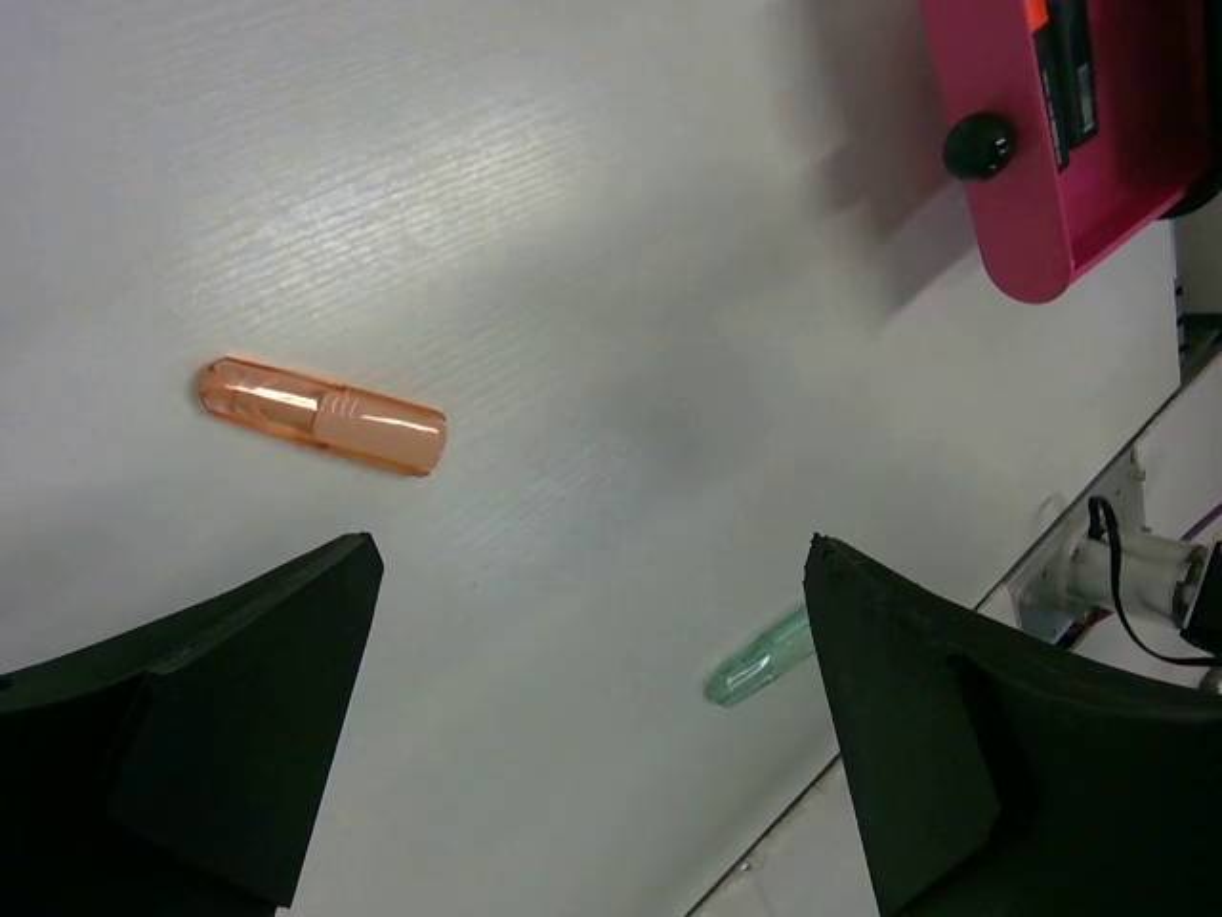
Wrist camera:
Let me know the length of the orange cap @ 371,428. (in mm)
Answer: 85
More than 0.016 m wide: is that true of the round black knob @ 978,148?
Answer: yes
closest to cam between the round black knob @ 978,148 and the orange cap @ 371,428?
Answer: orange cap
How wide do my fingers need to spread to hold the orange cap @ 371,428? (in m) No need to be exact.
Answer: 0.02
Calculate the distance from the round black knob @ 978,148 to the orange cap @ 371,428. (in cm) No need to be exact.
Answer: 29
